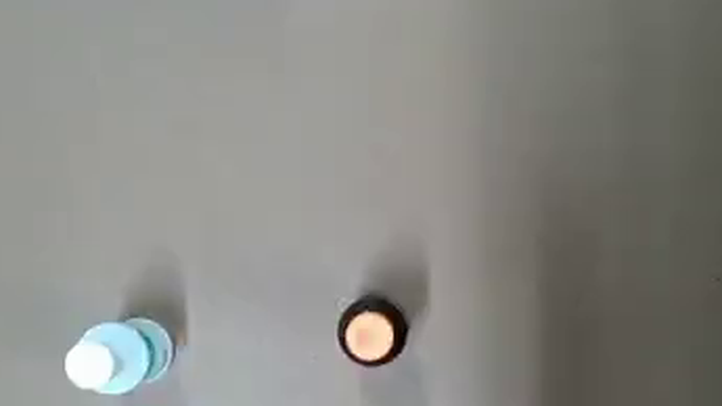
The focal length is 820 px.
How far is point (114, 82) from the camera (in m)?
0.58
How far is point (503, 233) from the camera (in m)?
0.59
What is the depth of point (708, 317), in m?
0.60
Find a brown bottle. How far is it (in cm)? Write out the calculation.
Pixel: (371, 333)
Edges: (348, 306), (397, 355)
Span in pixels = sqrt((397 - 348)^2 + (355 - 306)^2) = 69 px
Physical span: about 4.4 cm
Depth = focal length * physical span / span in pixels = 820 * 4.4 / 69 = 52.3 cm
